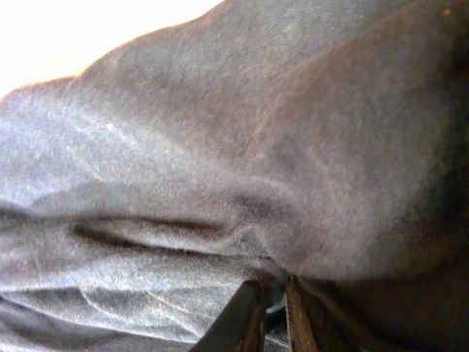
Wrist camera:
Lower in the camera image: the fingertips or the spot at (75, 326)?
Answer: The spot at (75, 326).
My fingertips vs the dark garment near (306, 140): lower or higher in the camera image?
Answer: Lower.
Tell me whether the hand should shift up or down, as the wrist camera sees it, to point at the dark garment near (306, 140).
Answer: Up.
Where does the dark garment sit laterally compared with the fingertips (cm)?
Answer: Right by 0.7 cm.
